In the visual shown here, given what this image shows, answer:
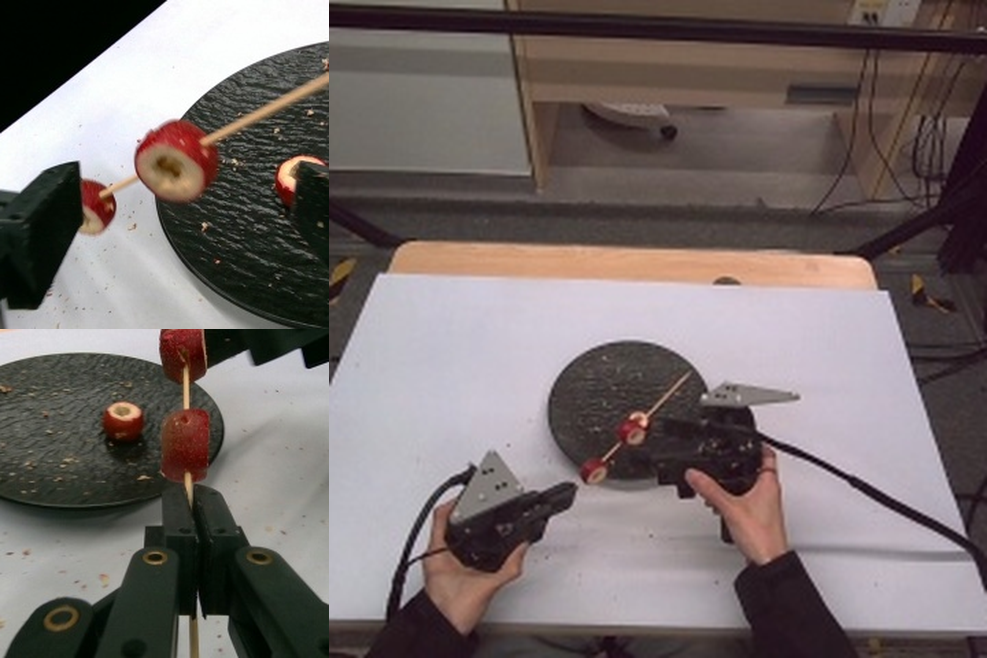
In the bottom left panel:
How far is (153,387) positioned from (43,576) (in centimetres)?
19.8

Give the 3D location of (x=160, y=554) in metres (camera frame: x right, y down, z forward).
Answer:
(-0.001, 0.015, 0.074)

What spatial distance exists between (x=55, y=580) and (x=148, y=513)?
0.225ft

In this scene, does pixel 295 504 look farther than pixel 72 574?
Yes

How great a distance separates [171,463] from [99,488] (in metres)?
0.080

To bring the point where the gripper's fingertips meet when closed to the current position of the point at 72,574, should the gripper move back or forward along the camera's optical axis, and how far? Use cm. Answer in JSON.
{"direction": "forward", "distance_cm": 4.3}

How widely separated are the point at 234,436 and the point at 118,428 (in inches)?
4.23

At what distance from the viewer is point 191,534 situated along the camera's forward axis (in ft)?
0.261

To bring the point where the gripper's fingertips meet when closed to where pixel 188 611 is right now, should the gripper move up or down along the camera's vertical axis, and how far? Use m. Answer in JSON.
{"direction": "down", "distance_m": 0.024}

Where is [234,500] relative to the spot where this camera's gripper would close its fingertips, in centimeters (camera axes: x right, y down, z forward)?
(4.2, -0.2, 9.5)

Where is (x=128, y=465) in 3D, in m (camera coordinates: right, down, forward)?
(-0.025, -0.019, 0.205)

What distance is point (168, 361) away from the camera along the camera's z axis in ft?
0.447

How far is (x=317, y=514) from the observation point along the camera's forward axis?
0.681 ft

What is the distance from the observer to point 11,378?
0.254 metres

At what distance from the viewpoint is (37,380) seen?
0.867 ft

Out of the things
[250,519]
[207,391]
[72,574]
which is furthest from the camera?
[207,391]

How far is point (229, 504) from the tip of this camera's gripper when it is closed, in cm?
9.9

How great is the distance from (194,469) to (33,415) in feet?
0.580

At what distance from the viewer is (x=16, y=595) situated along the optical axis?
14.5cm

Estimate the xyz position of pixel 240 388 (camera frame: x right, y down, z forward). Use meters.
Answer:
(0.085, -0.117, 0.333)

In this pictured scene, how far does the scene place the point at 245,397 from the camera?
320mm

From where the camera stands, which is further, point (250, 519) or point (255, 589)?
point (250, 519)

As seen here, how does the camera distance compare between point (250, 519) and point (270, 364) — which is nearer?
point (250, 519)

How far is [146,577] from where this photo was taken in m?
0.065

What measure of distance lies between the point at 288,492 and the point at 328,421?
5.16 inches

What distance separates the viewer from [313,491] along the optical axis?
0.225 meters

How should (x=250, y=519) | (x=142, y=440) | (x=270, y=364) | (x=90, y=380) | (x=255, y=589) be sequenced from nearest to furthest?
1. (x=255, y=589)
2. (x=250, y=519)
3. (x=142, y=440)
4. (x=90, y=380)
5. (x=270, y=364)
